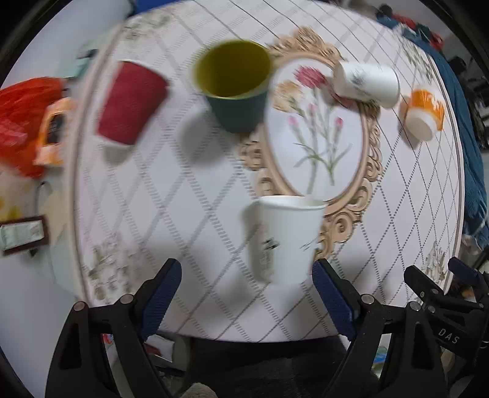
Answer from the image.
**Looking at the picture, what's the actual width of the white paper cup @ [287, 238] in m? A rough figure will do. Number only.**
0.06

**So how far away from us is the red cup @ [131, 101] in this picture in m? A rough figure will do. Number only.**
0.18

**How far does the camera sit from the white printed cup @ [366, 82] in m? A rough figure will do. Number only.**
0.18

